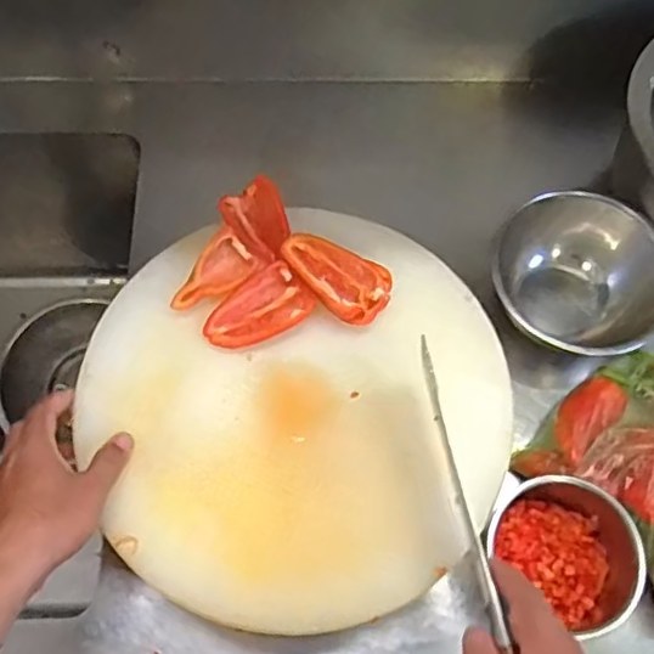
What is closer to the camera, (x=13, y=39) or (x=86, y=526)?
(x=86, y=526)

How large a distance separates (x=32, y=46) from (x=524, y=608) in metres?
0.820

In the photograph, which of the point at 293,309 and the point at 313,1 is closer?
the point at 293,309

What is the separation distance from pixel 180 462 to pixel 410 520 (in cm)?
19.1

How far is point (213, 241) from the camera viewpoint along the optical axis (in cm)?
60.6

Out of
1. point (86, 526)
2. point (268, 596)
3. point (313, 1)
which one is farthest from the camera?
point (313, 1)

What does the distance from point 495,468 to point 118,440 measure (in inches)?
11.84

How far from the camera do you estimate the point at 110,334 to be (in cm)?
58.3

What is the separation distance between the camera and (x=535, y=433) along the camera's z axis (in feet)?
2.137

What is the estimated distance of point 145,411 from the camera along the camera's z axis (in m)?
0.575

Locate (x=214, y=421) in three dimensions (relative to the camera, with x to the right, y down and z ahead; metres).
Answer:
(-0.094, 0.079, 0.581)

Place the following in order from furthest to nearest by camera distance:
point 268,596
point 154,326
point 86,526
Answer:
point 154,326, point 268,596, point 86,526

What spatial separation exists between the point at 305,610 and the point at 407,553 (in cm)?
8.9

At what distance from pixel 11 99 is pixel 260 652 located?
26.29 inches

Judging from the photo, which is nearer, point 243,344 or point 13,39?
point 243,344

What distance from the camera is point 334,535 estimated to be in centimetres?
55.5

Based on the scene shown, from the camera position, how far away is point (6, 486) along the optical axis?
1.559 feet

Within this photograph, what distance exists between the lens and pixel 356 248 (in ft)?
2.068

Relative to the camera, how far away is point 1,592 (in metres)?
0.428

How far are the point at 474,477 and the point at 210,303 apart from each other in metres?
0.265

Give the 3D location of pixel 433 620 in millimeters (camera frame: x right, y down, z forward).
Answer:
(90, 250, 590)

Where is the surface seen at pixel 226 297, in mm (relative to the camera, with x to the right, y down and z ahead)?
(-87, -26, 604)

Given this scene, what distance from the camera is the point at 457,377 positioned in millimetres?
585
